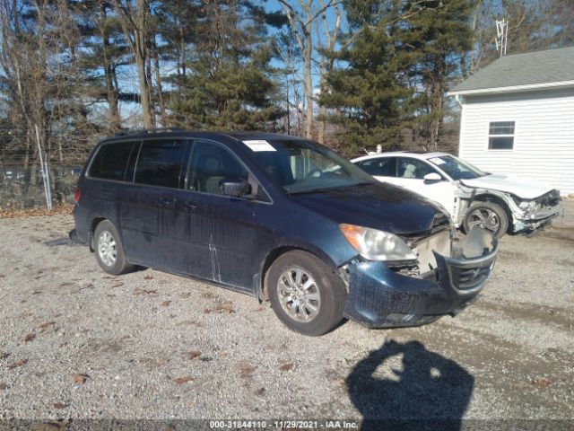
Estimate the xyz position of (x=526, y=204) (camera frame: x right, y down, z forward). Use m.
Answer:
(3.97, -0.19, 6.86)

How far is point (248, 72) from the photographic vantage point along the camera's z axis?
19625 mm

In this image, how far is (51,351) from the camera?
139 inches

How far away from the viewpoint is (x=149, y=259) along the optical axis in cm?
493

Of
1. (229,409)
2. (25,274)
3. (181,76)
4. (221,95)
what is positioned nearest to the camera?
(229,409)

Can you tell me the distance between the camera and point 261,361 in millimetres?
3307

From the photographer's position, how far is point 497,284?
5008 mm

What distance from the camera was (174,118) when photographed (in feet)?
71.2

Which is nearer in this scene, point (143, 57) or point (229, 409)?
point (229, 409)

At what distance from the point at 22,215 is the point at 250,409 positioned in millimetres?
10950

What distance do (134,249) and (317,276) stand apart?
2.72m

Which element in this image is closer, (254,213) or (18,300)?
(254,213)

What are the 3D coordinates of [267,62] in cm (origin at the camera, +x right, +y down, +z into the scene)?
(-106, -843, 2273)

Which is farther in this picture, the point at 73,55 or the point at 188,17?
the point at 188,17

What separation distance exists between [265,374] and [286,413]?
47 cm

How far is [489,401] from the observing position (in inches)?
109

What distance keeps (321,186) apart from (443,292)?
1.54m

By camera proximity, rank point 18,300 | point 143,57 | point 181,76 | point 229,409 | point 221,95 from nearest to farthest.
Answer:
point 229,409 < point 18,300 < point 143,57 < point 221,95 < point 181,76

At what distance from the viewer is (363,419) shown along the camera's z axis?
2.62 m

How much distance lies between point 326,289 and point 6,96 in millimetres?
14688

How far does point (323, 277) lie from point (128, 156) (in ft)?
10.5

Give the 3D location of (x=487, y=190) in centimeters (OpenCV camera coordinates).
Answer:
(344, -42, 708)

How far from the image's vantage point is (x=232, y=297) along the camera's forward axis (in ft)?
15.5
